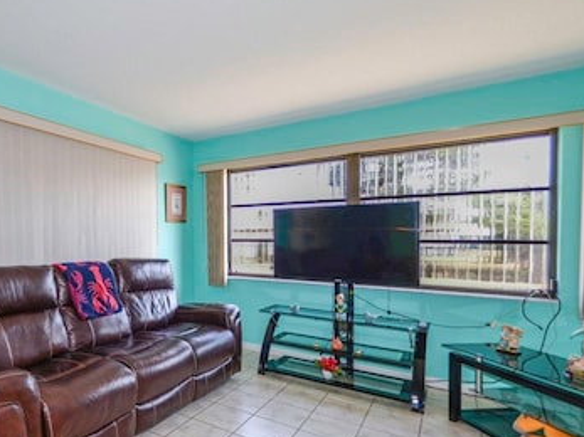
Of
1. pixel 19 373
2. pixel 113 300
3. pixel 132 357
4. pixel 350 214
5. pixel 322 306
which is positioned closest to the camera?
pixel 19 373

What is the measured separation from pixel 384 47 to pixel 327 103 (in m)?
0.92

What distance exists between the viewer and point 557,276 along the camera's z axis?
9.94 ft

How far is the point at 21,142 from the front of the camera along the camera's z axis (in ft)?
7.14

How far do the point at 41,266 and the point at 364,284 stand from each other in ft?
8.33

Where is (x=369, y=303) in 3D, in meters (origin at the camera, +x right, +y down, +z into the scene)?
(0.61, 0.78, 3.41)

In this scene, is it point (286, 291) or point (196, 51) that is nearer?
point (196, 51)

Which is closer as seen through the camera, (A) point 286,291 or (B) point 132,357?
(B) point 132,357

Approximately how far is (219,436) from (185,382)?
40 cm

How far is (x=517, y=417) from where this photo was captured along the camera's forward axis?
266cm

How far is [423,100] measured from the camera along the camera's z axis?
3.33m

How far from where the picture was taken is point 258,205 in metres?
4.00

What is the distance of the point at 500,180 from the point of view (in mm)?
3254

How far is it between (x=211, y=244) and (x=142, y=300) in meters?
1.32

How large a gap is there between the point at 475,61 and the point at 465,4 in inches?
30.1

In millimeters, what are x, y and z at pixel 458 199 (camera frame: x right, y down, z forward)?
(1272, -150, 3344)

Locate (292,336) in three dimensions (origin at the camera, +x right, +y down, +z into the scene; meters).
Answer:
(-0.07, 1.15, 3.44)

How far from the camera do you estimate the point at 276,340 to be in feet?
10.7

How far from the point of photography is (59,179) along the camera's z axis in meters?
2.47

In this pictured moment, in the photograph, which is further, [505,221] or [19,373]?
[505,221]

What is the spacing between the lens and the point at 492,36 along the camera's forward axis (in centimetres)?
245

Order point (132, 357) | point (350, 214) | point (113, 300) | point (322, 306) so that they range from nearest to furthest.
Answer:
point (132, 357), point (113, 300), point (350, 214), point (322, 306)

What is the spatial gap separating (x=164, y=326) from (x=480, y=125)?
9.78 feet
